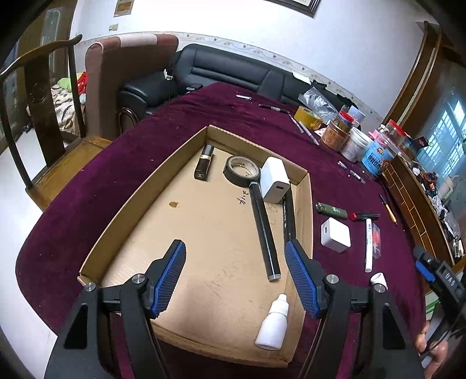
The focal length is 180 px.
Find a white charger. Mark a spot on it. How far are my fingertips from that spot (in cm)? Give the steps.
Where the fingertips would meet: pixel (233, 243), depth ≈ 13.1 cm
White charger: pixel (274, 180), depth ≈ 23.9 cm
Ahead = object depth - fingertip depth = 23.9 - 13.1 = 10.8 cm
Right of the fingertips ≈ 5.6 cm
Down from the fingertips ≈ -5.7 cm
Distance = √(ahead² + right² + down²) = √(10.8² + 5.6² + (-5.7)²) = 13.4 cm
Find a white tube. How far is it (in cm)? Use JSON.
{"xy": [368, 245], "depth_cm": 27.2}
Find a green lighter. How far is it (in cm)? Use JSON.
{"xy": [331, 210], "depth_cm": 29.6}
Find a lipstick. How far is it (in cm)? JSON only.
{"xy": [204, 163], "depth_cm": 25.8}
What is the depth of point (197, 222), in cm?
20.9
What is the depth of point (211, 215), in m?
0.221
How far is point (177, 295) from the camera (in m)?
0.148
